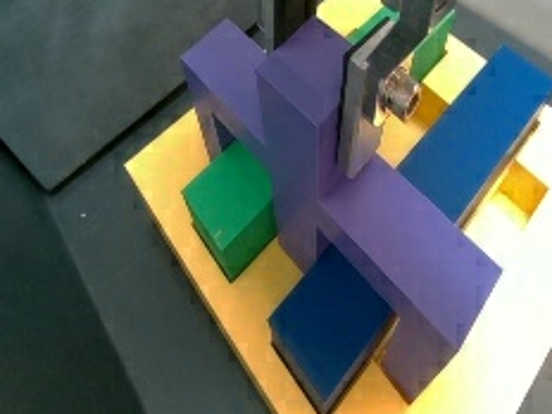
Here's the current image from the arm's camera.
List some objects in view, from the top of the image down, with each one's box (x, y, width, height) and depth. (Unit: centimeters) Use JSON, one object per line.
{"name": "green block", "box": [347, 7, 53, 38], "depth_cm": 25.1}
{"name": "green block", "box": [409, 10, 48, 73], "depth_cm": 25.6}
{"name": "green block", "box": [183, 140, 93, 141], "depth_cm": 19.6}

